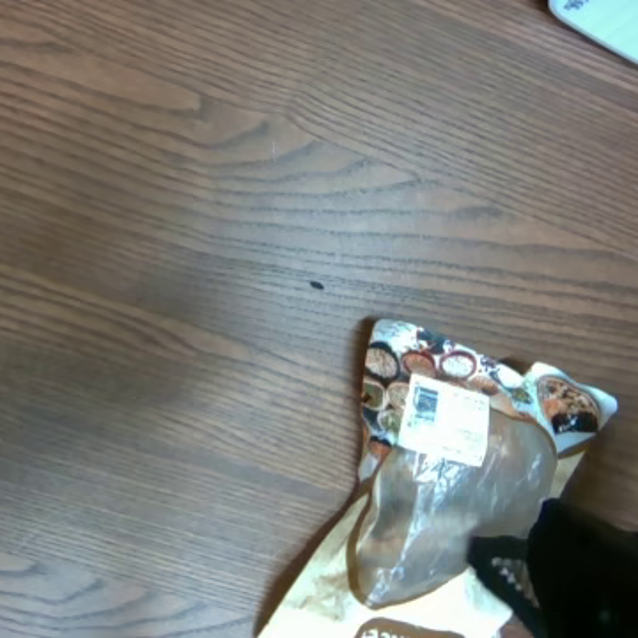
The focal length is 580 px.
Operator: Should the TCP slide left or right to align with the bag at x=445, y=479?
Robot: Right
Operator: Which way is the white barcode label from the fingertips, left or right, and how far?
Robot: Right: 4.6 inches
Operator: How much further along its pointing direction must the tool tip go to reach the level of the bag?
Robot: 7.8 inches
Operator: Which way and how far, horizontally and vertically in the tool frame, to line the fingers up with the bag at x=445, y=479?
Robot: Right: 4.6 inches / down: 6.6 inches
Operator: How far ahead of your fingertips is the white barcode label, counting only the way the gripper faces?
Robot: 8.5 inches
